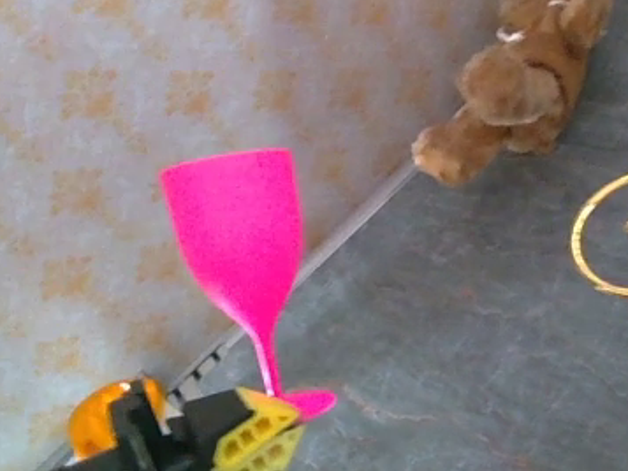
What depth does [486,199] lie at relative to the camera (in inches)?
28.60

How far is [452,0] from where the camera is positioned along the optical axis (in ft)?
2.662

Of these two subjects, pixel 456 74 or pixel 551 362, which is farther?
pixel 456 74

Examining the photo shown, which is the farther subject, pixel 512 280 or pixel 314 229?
pixel 314 229

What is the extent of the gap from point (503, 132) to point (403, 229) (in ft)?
0.500

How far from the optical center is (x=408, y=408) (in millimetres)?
629

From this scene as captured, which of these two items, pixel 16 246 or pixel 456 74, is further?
pixel 456 74

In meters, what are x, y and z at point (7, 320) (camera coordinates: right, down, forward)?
(-0.295, 0.084, 0.713)

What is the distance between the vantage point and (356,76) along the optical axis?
79.0cm

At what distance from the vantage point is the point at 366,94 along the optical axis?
811 millimetres

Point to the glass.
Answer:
(238, 238)

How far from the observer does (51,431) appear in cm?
80.2

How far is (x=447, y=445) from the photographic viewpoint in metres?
0.590

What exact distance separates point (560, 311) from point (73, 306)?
490 millimetres

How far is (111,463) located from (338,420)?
0.314 metres

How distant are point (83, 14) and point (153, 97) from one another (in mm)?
96

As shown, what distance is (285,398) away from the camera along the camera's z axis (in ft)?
1.436

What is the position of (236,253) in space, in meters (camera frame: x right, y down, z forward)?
(-0.046, 0.012, 0.430)
